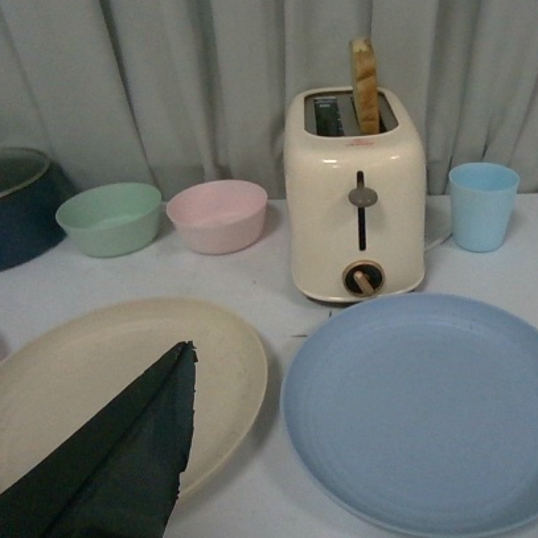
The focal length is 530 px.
**Turning the picture 90 degrees clockwise into portrait, which half would hold the toaster, the top or bottom?**
Bottom

**After flipping this image so left swaps with right, is the toaster on the right or left?**
Left

